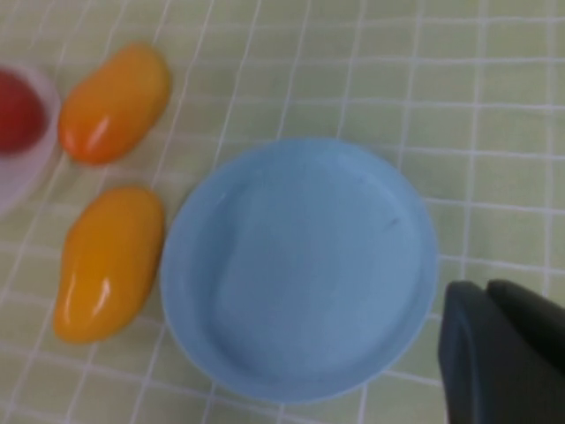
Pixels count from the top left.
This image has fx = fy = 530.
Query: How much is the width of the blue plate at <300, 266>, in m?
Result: 0.190 m
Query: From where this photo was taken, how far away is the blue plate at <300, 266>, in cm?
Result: 38.5 cm
